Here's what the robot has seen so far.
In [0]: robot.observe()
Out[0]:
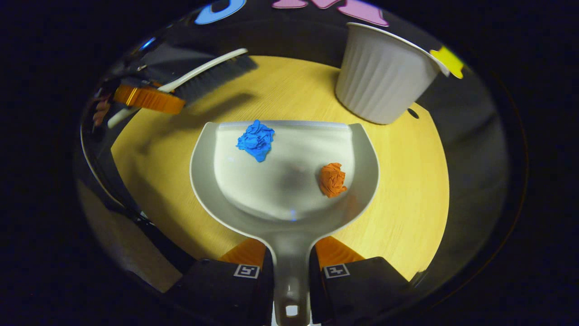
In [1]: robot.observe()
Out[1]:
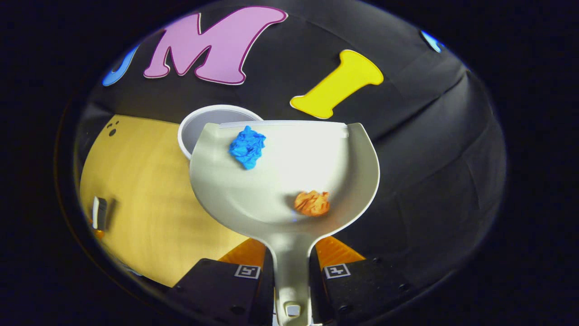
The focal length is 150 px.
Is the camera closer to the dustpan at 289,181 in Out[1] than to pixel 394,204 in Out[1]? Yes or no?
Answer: yes
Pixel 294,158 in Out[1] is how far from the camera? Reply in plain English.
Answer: Depth: 16.7 cm.
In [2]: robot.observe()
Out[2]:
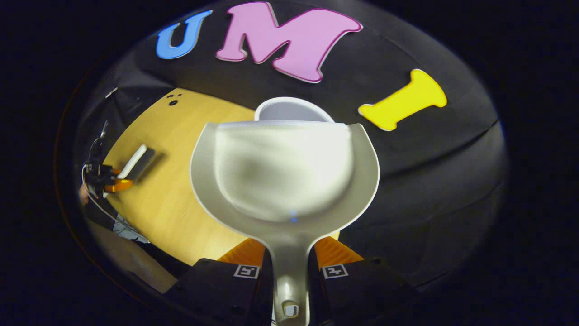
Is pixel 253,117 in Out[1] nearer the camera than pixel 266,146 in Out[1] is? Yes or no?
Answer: no
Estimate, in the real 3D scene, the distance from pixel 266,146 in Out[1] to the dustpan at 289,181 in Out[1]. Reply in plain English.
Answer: Straight line: 5.4 cm.
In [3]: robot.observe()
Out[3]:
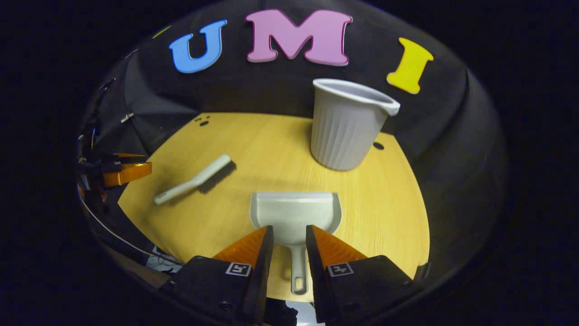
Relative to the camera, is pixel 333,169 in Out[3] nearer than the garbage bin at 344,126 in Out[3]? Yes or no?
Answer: no
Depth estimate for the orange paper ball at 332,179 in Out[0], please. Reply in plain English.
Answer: The camera is 15.1 cm from the orange paper ball at 332,179 in Out[0].
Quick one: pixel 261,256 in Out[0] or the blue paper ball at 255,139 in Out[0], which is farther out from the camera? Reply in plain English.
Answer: The blue paper ball at 255,139 in Out[0] is the farther one.
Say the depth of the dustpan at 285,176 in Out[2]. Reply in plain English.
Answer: Its depth is about 16.0 cm.
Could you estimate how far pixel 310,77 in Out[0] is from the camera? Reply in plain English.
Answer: Its depth is about 33.7 cm.
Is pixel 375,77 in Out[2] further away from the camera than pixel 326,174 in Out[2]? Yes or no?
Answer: yes
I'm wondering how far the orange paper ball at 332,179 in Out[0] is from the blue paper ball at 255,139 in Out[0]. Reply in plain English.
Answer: ~10.0 cm
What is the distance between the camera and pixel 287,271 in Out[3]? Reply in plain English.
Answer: Its depth is about 20.3 cm.
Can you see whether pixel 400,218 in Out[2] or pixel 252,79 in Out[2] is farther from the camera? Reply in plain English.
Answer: Pixel 400,218 in Out[2].
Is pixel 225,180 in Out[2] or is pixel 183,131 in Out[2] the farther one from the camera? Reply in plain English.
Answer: Pixel 183,131 in Out[2], by depth.
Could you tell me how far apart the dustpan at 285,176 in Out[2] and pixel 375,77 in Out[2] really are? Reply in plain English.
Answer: Looks like 37.3 cm.
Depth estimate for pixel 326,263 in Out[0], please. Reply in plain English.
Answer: The camera is 7.5 cm from pixel 326,263 in Out[0].
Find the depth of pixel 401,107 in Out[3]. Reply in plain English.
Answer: Around 41.5 cm.
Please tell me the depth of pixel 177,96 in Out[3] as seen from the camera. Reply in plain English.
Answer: Close to 55.0 cm.
